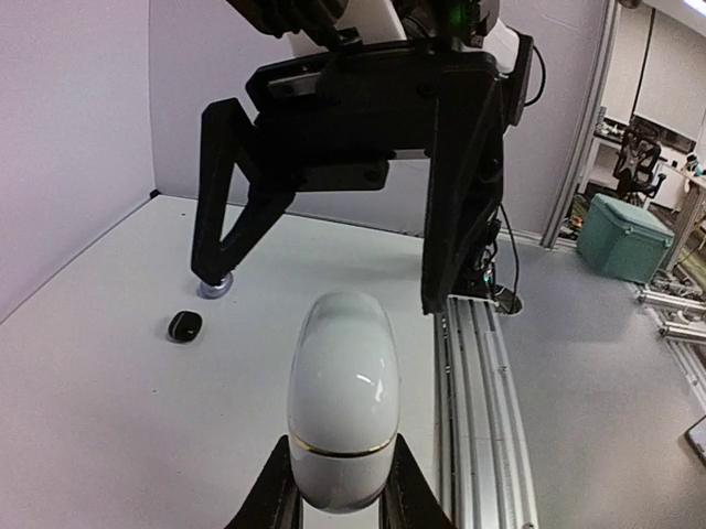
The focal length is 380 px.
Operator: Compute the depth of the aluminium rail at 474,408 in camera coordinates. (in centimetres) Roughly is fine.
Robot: It's roughly 45 cm from the lens.
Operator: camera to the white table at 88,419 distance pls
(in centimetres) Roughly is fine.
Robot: Roughly 36 cm.
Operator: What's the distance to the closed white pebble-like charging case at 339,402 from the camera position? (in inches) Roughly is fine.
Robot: The camera is 2 in from the closed white pebble-like charging case at 339,402.
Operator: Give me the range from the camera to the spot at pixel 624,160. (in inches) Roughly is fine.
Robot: The depth is 134 in.
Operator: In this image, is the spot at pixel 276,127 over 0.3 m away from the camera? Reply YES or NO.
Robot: NO
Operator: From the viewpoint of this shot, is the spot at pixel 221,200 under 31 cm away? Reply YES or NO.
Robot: YES
